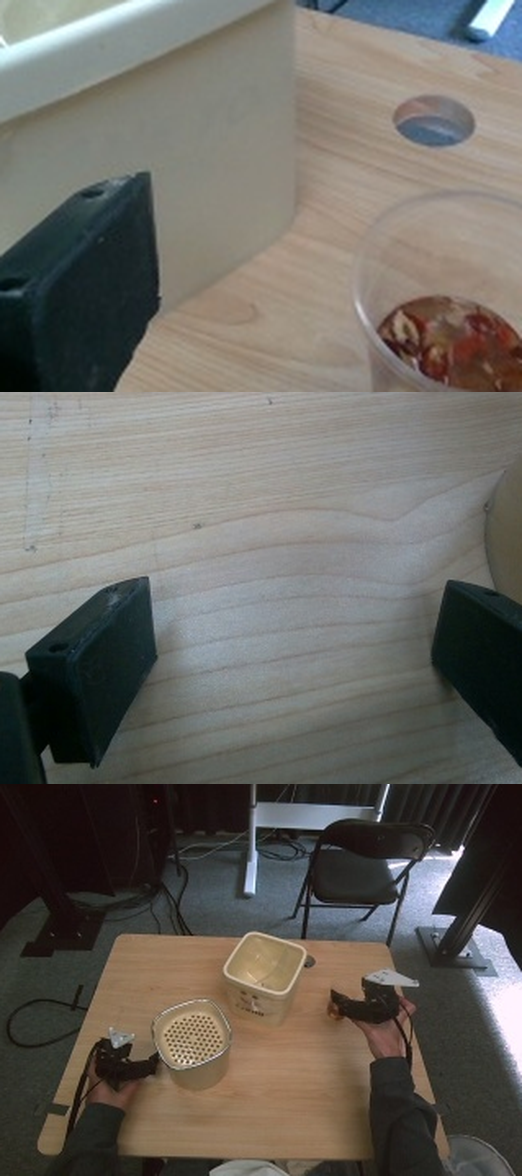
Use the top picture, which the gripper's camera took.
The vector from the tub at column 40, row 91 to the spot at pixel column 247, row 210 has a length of 12 cm.
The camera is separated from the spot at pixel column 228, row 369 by 25 cm.
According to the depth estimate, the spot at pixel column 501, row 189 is 30 cm from the camera.
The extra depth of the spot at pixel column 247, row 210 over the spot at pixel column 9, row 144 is 9 cm.
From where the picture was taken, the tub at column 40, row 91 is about 16 cm away.
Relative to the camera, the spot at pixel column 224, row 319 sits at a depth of 26 cm.
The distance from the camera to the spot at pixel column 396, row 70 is 38 cm.
